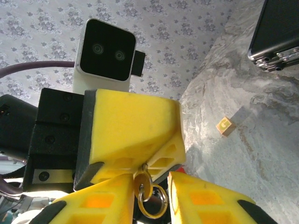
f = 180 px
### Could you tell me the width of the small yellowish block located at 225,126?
0.032 meters

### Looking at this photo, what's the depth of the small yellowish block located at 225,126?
0.366 meters

